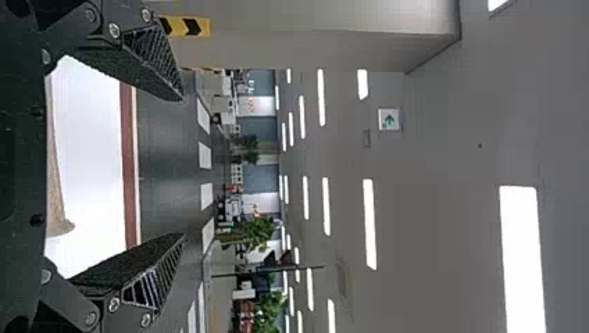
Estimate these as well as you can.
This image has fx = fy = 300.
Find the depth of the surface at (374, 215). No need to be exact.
164in, roughly.

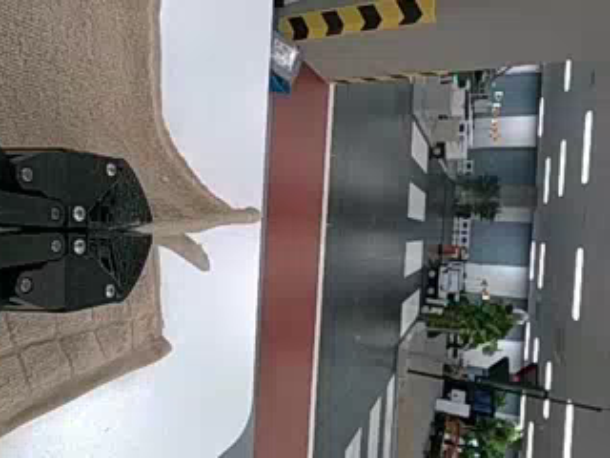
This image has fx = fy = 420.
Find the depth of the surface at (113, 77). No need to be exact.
11in, roughly.

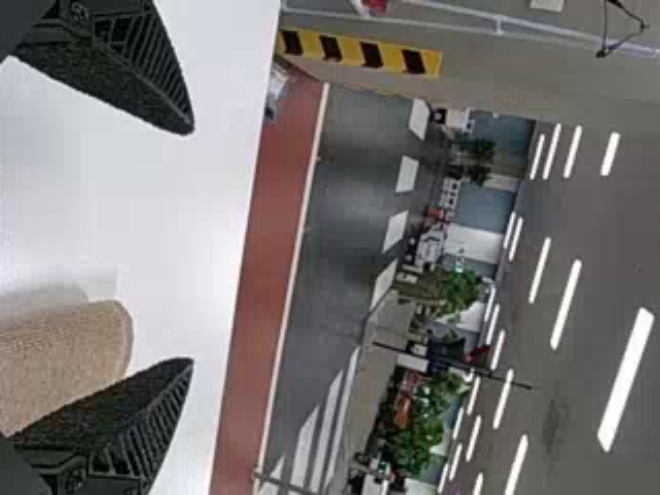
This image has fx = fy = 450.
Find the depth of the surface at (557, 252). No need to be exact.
281in, roughly.

